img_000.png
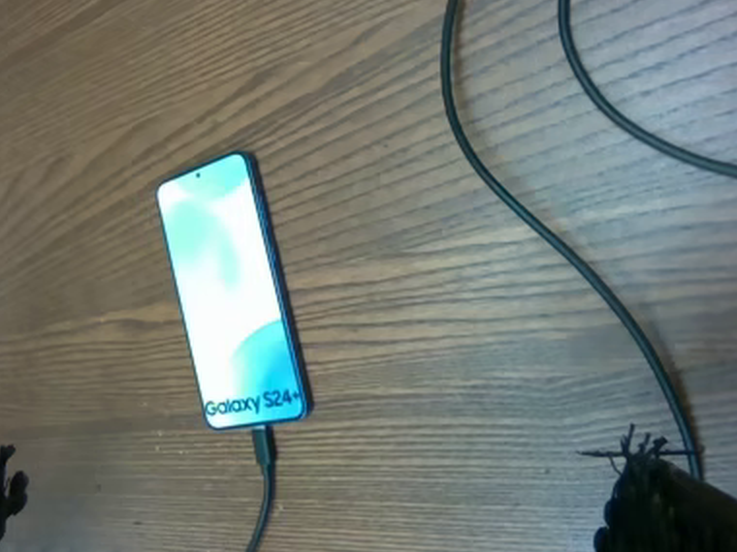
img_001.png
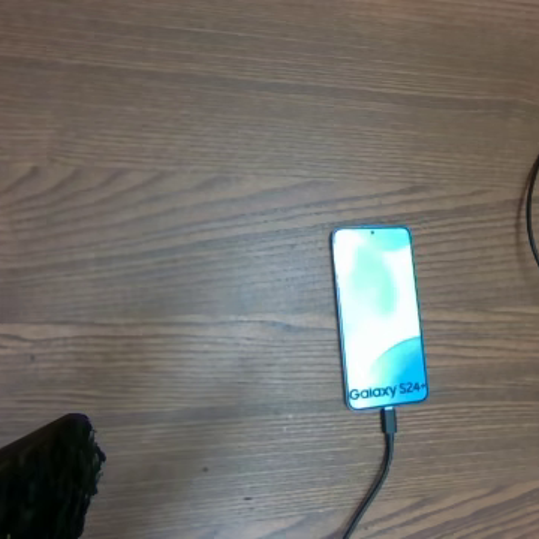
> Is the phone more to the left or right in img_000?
Left
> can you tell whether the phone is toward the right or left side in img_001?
Right
